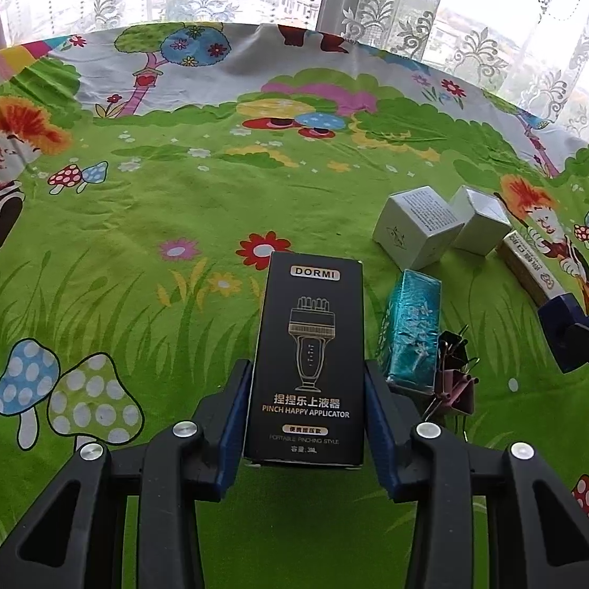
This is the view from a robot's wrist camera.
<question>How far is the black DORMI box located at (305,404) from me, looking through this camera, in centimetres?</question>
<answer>Depth: 10.2 centimetres.</answer>
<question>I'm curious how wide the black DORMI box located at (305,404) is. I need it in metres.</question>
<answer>Roughly 0.038 metres.</answer>
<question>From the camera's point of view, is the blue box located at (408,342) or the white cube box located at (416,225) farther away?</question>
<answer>The more distant is the white cube box.</answer>
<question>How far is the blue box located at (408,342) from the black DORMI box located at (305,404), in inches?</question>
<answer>About 2.8 inches, straight-line.</answer>
